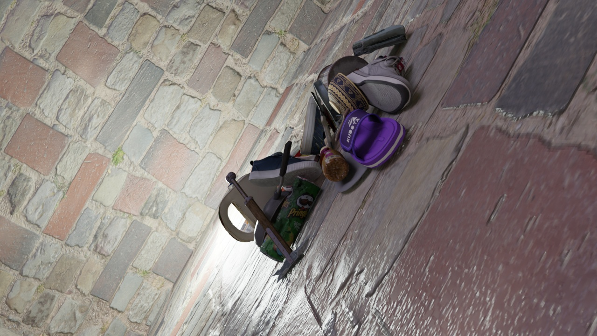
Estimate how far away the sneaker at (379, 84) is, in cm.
96.7
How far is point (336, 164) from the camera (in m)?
0.997
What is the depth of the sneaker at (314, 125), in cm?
124.8
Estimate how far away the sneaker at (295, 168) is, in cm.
120.4
